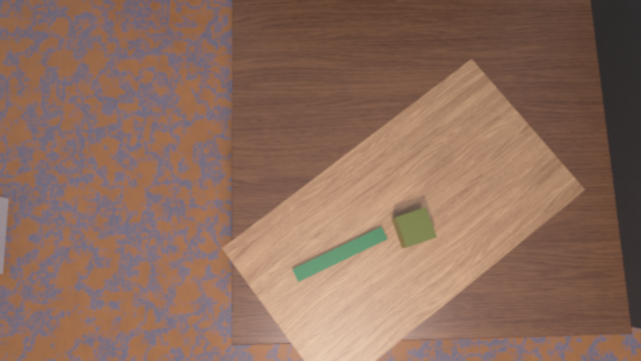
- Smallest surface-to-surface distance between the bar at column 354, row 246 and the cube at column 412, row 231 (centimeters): 2.1
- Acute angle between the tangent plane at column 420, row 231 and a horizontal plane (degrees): 0
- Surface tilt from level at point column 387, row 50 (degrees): 0
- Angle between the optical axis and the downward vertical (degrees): 10
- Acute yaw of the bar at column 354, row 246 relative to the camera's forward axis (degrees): 66
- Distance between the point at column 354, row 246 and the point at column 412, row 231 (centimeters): 11.5
